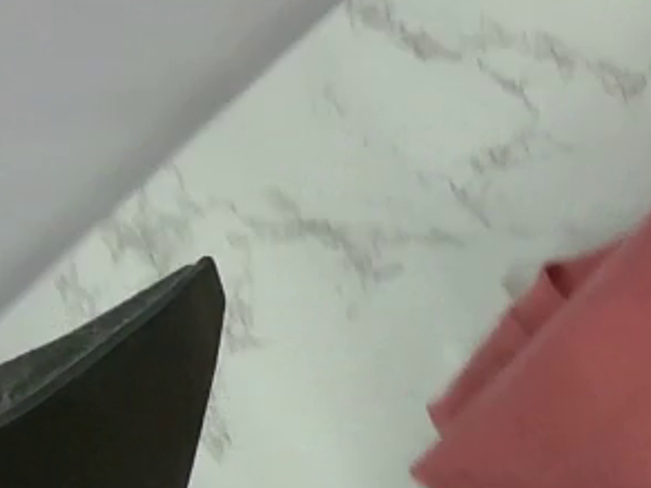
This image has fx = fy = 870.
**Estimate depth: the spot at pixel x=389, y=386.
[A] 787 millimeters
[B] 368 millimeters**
B

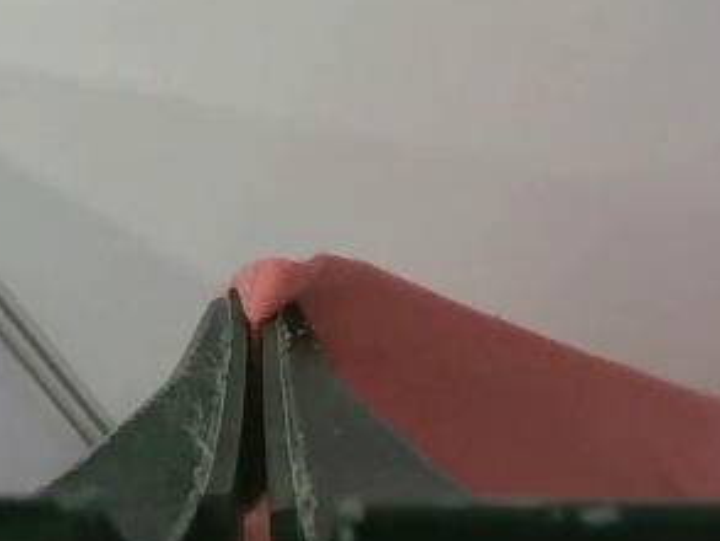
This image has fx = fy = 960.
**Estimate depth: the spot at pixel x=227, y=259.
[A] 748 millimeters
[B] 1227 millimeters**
A

